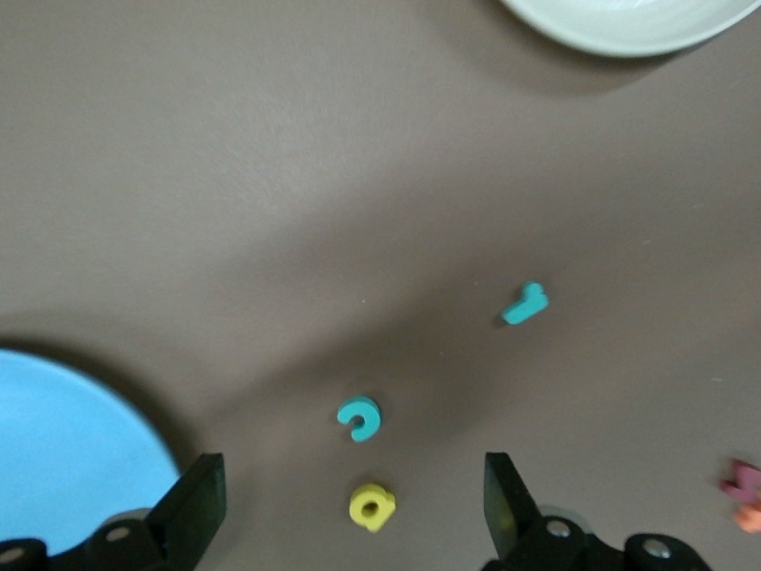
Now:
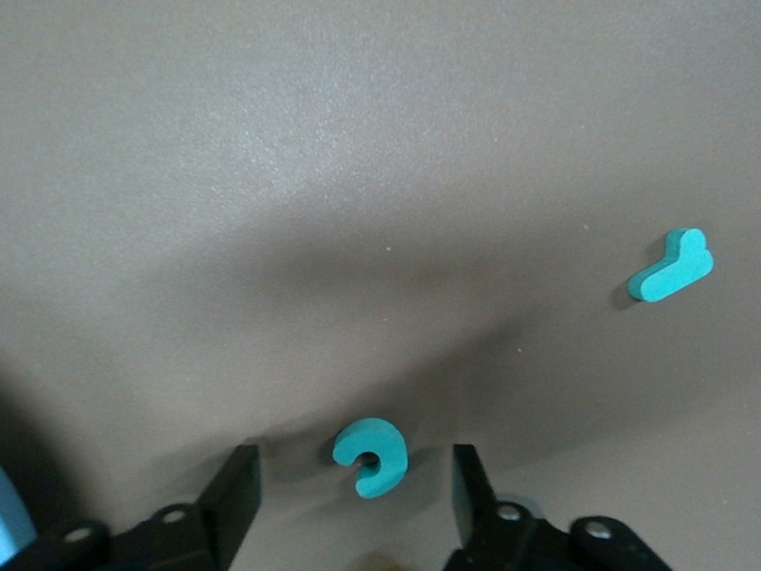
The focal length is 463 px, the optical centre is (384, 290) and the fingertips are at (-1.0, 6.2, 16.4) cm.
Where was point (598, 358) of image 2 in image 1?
[486, 356]
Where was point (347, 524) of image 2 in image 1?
[347, 455]
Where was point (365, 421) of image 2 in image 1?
[356, 398]
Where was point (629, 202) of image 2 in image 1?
[498, 268]
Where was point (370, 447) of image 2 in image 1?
[358, 412]
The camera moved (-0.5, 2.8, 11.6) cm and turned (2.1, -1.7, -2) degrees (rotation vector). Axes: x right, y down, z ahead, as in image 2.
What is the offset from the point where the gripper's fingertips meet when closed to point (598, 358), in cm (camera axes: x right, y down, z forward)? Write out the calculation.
Same point in image 1: (486, 356)
Lens distortion: small
Corrected for the turn = (486, 356) rotated by (-2.1, 1.7, 2) degrees = (498, 378)
Disparity in x = 498 - 598 = -100 px
Pixels from centre = 498 - 384 = 114 px
Depth = (focal length · move right - pixels from centre · move ahead) / disparity = (463 · (-0.5) - 114 · 11.6) / (-100) = (-231.5 - 1322.4) / (-100) = -1553.9 / (-100) = 15.5 cm
Right of the camera = (x - centre x) · depth / focal length = (598 - 384) · 15.5 / 463 = 7.2 cm
Down from the camera = (y - centre y) · depth / focal length = (358 - 290) · 15.5 / 463 = 2.3 cm
Offset = (right, down, depth) - fingertips = (7.2, 2.3, 15.5) - (-1.0, 6.2, 16.4) = (8.2, -3.9, -0.9) cm
Between the fingers? no
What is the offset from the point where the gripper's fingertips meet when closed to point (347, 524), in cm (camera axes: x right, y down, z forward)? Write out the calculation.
Same point in image 1: (347, 455)
Lens distortion: small
Corrected for the turn = (347, 455) rotated by (-2.1, 1.7, 2) degrees = (354, 473)
Disparity in y = 473 - 524 = -51 px
Pixels from centre = 473 - 290 = 183 px
Depth = (focal length · move down - pixels from centre · move ahead) / disparity = (463 · 2.8 - 183 · 11.6) / (-51) = (1296.4 - 2122.8) / (-51) = -826.4 / (-51) = 16.2 cm
Right of the camera = (x - centre x) · depth / focal length = (347 - 384) · 16.2 / 463 = -1.3 cm
Down from the camera = (y - centre y) · depth / focal length = (524 - 290) · 16.2 / 463 = 8.2 cm
Offset = (right, down, depth) - fingertips = (-1.3, 8.2, 16.2) - (-1.0, 6.2, 16.4) = (-0.3, 2.0, -0.2) cm
Between the fingers? no
